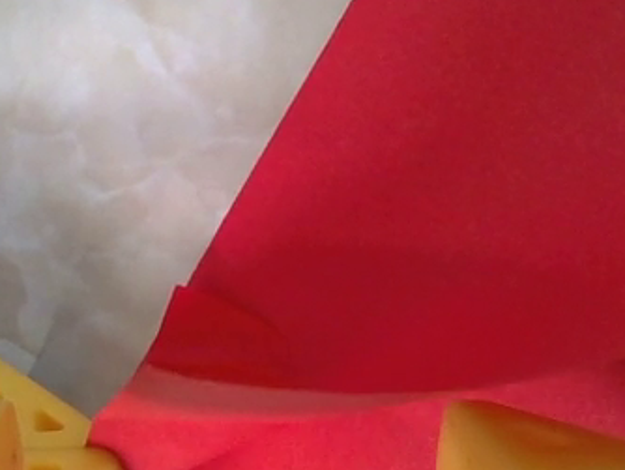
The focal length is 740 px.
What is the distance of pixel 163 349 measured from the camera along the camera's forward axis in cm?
16.0

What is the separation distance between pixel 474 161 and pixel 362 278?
0.028m

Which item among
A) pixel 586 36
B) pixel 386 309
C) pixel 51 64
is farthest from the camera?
pixel 51 64

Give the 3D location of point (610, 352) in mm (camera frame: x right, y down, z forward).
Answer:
(41, 16, 110)

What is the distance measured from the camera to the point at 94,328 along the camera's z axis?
173 mm

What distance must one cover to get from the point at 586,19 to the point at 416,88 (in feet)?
0.087

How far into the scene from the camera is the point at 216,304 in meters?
0.149

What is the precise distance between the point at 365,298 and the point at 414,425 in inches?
0.88

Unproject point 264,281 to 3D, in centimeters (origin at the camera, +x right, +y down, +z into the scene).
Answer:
(-0.9, 0.9, 14.1)

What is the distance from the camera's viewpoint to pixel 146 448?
0.482 ft

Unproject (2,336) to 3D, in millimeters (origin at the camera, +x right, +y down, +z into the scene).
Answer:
(-84, 28, 195)

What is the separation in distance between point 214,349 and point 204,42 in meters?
0.062

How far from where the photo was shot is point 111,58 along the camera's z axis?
155 mm

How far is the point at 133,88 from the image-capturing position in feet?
0.503

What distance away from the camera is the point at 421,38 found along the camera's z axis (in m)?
0.116

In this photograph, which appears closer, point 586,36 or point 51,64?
point 586,36

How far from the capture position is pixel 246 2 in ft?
0.440

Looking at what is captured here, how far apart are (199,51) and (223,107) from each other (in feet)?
0.041

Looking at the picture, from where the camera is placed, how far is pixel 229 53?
0.454ft

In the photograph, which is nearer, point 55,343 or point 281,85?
point 281,85

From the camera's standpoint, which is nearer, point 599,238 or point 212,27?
point 599,238

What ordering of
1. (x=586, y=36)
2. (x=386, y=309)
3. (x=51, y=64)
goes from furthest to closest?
1. (x=51, y=64)
2. (x=386, y=309)
3. (x=586, y=36)

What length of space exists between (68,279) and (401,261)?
0.296 feet
